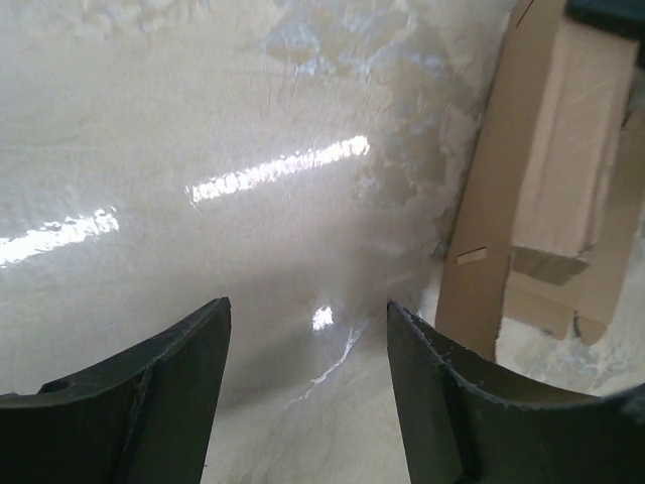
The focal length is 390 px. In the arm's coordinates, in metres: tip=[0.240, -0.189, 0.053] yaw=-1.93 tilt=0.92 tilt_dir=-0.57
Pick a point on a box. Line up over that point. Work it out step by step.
Box: pixel (549, 211)
Where the gripper would land: (286, 299)
Gap right in the picture ≈ 0.069 m
Gap up in the picture ≈ 0.035 m
Picture right, in the arm's axes = (cos(yaw), sin(yaw)) = (cos(-1.93), sin(-1.93)) = (-0.352, -0.936)
Picture up, in the arm's axes = (-sin(yaw), cos(yaw)) = (0.936, -0.352)
Move = gap right · picture right + gap up · picture up = 0.069 · (-0.352, -0.936) + 0.035 · (0.936, -0.352) = (0.008, -0.077) m
Target = tip + move = (0.240, -0.189) + (0.008, -0.077) = (0.248, -0.266) m
Length of the move = √(0.008² + (-0.077)²) = 0.077 m
Lined up before the move (within 0.02 m)? 0.077 ≥ 0.02, so no
